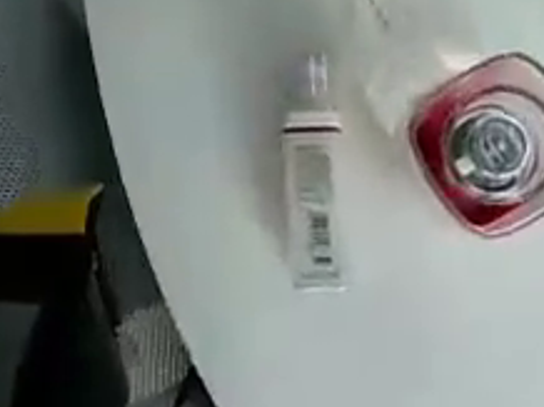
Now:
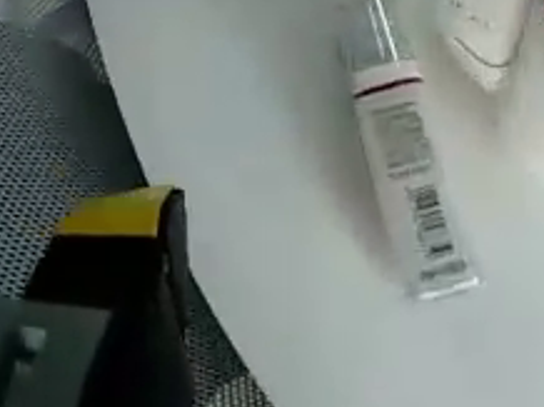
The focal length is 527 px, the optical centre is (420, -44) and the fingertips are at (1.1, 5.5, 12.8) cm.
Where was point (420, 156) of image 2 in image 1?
[322, 189]
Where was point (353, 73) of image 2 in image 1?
[287, 109]
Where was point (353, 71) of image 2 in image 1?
[288, 107]
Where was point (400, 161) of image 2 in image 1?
[308, 188]
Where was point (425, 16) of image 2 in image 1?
[355, 69]
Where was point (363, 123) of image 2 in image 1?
[286, 152]
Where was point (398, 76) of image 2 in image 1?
[320, 122]
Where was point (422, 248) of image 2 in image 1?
[310, 255]
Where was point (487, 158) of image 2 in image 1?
[381, 195]
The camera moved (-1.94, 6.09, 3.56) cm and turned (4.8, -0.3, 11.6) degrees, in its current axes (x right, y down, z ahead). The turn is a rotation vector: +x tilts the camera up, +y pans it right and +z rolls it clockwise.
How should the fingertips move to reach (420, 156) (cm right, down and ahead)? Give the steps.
In image 1: (322, 189)
Lens distortion: too large to triangulate
Depth by eye ≈ 17.8 cm
Right of the camera ≈ 0.0 cm
Down from the camera ≈ 7.1 cm
From the fingertips = (right, down, depth) - fingertips = (0.0, 7.1, 17.8) - (1.1, 5.5, 12.8) = (-1.1, 1.6, 5.0) cm
Would the fingertips close on that exact spot? no
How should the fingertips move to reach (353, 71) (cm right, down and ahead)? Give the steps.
In image 1: (288, 107)
Lens distortion: too large to triangulate
Depth by eye ≈ 20.7 cm
Right of the camera = (x - centre x) · depth / focal length = (353 - 420) · 20.7 / 527 = -2.6 cm
Down from the camera = (y - centre y) · depth / focal length = (71 - (-44)) · 20.7 / 527 = 4.5 cm
From the fingertips = (right, down, depth) - fingertips = (-2.6, 4.5, 20.7) - (1.1, 5.5, 12.8) = (-3.7, -1.0, 7.9) cm
Would the fingertips close on that exact spot? no
